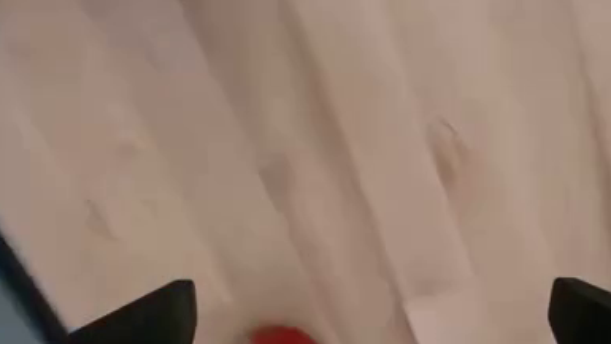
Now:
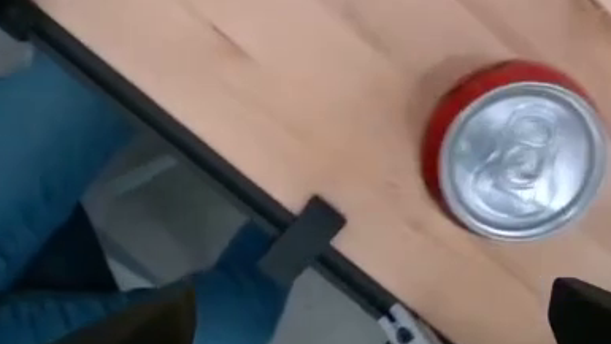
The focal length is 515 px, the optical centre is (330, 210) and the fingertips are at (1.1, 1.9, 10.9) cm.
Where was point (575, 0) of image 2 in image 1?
[397, 320]
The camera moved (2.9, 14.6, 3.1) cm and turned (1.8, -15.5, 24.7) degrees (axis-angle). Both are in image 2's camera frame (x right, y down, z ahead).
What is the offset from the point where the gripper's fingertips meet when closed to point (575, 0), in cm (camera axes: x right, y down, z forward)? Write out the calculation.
Match in image 1: (397, 320)
Lens distortion: small
Corrected for the turn = (397, 320) rotated by (-1.8, 15.5, -24.7) degrees = (593, 274)
Parallax in y = 274 - 0 = 274 px
Pixels from centre = 274 - 210 = 64 px
Depth = (focal length · move down - pixels from centre · move ahead) / parallax = (515 · 14.6 - 64 · 3.1) / 274 = (7519 - 198.4) / 274 = 7320.6 / 274 = 26.7 cm
Right of the camera = (x - centre x) · depth / focal length = (575 - 330) · 26.7 / 515 = 12.7 cm
Down from the camera = (y - centre y) · depth / focal length = (0 - 210) · 26.7 / 515 = -10.9 cm
From the fingertips = (right, down, depth) - fingertips = (12.7, -10.9, 26.7) - (1.1, 1.9, 10.9) = (11.6, -12.8, 15.8) cm
Would closing now pinch that exact spot? no
